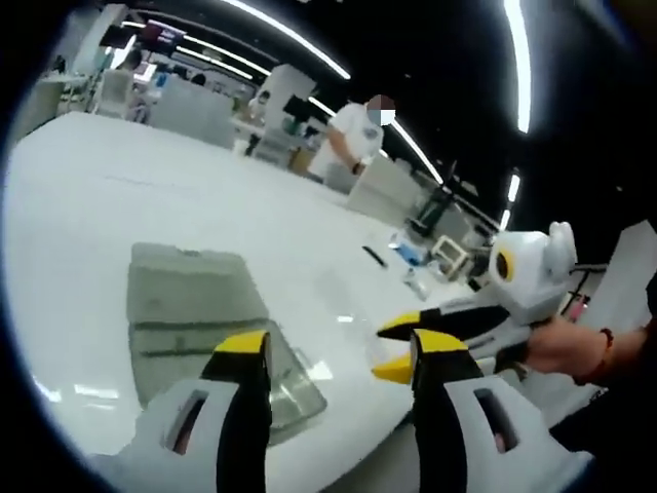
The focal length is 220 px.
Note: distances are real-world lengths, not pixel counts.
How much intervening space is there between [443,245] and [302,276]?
3.275ft

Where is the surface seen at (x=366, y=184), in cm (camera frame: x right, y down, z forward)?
(15.9, -29.7, 115.9)

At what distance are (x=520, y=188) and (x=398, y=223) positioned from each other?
3.673 m

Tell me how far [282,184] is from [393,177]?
0.681 meters

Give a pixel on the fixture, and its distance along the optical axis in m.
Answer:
(190, 303), 0.194 m

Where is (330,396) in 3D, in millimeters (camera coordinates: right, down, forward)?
(-10, 194, 217)

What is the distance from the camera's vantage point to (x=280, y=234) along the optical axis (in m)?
0.515

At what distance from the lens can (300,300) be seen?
1.164ft

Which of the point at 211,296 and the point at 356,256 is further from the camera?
the point at 356,256

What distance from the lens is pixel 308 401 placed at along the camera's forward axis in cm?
17.4

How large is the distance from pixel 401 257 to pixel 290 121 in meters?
3.503

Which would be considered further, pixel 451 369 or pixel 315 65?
pixel 315 65

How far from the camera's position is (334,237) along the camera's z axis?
2.312ft

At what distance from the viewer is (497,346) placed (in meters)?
0.116

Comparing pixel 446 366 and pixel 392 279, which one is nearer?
pixel 446 366

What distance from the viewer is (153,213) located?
28.8cm

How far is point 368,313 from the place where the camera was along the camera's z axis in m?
0.429

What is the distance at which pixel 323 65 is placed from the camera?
381.5 cm
